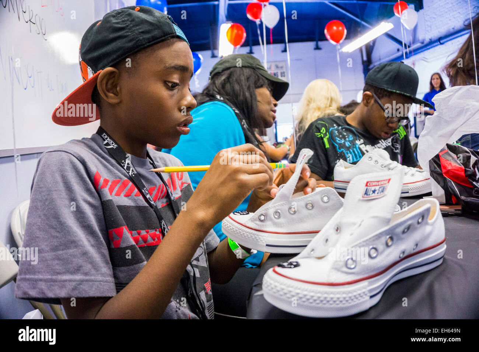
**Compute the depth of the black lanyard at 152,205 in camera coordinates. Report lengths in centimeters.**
54.0

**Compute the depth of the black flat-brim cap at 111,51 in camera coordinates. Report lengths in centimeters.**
52.7

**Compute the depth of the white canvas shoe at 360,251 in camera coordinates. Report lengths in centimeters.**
38.9

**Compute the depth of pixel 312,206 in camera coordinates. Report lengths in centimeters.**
54.3

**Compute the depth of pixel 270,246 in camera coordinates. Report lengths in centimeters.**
52.9

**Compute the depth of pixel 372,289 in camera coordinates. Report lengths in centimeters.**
38.1

